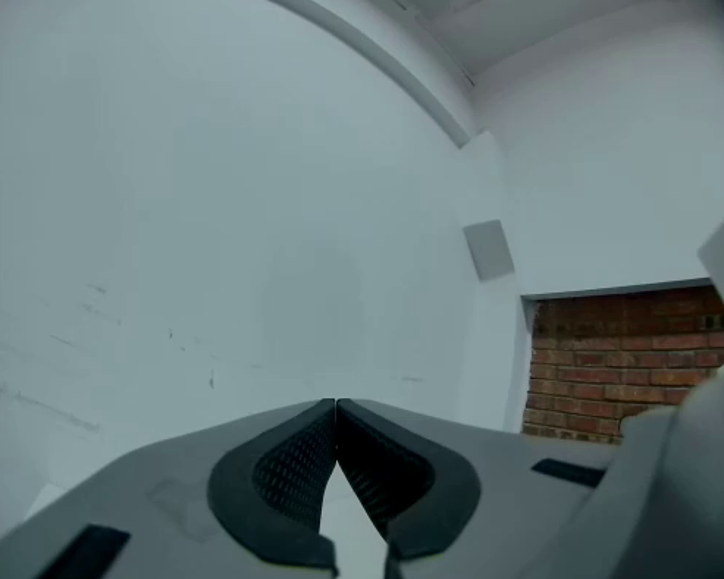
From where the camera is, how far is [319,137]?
0.437 meters

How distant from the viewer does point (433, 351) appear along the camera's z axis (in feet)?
2.053

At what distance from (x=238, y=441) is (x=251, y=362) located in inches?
11.80

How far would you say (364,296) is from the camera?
477 millimetres

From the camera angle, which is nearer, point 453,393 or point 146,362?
point 146,362

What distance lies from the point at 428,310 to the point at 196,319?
55.4 centimetres

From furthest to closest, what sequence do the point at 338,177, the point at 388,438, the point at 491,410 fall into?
the point at 491,410 > the point at 338,177 > the point at 388,438

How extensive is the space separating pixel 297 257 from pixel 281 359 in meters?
0.181

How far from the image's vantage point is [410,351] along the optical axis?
0.558 metres

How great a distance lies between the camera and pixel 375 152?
0.548 m

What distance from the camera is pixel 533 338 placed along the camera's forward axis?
31.48 inches

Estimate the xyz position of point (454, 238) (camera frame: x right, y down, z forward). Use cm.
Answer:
(32.9, -17.8, 76.4)

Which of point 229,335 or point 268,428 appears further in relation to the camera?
point 229,335

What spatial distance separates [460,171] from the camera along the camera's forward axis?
88.2 centimetres

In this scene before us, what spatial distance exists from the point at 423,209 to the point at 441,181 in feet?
0.687

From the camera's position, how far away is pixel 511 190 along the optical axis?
0.842m

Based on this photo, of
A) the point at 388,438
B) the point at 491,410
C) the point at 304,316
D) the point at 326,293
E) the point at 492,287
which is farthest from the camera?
the point at 492,287

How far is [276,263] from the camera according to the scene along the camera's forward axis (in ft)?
1.172

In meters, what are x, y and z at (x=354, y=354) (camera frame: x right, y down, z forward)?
(-0.013, 0.134, 0.445)

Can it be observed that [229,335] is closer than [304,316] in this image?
Yes

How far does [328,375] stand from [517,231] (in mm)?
894

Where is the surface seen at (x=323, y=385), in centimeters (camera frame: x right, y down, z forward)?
(-6.9, 18.2, 39.3)
